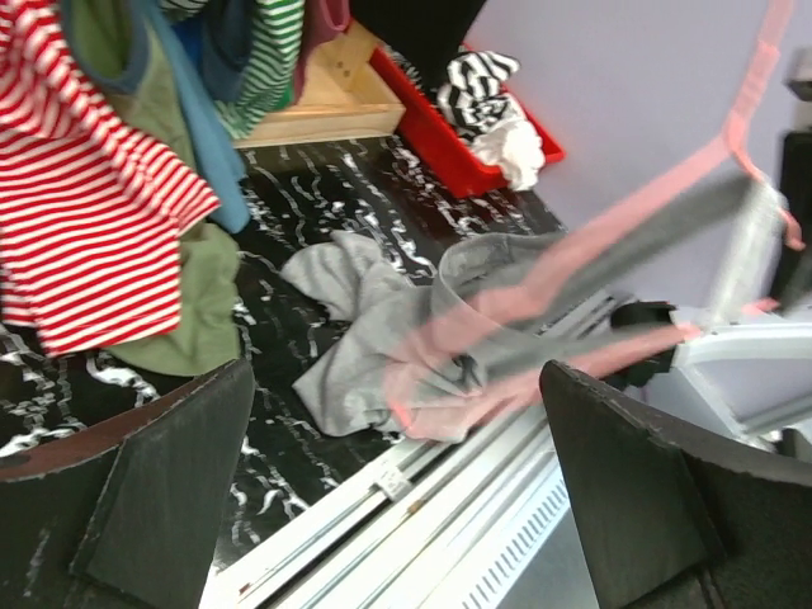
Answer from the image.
Should the gripper translate right or left in the image frame to decrease separation from the striped cloth @ (99, 199)?
Answer: left
If the goal is alignment with the grey fabric @ (345, 273), is the correct sideways move for the gripper right or left?
Answer: left
